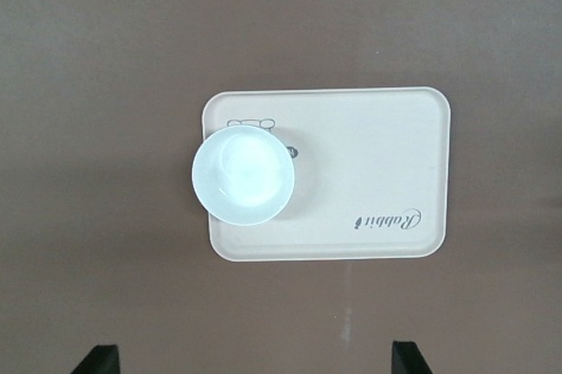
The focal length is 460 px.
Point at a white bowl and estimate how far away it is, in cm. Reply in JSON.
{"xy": [242, 172], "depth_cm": 57.2}
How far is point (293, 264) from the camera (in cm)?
61.5
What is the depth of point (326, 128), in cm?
57.7
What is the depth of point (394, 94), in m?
0.567
